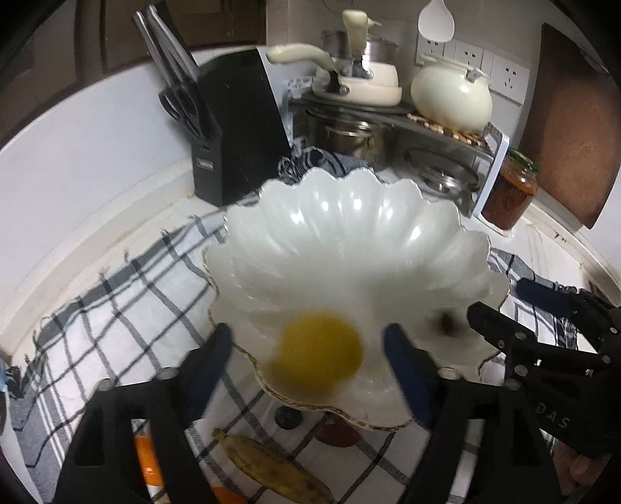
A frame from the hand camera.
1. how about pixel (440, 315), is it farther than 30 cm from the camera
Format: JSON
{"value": false}
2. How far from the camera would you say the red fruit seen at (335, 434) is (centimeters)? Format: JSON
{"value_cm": 14.4}
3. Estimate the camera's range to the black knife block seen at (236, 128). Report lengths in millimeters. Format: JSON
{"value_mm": 271}
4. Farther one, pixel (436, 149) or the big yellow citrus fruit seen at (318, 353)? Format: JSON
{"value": "pixel (436, 149)"}
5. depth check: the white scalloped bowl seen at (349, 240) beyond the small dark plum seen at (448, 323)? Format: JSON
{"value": true}
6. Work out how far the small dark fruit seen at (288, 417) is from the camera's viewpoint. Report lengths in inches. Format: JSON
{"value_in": 6.1}
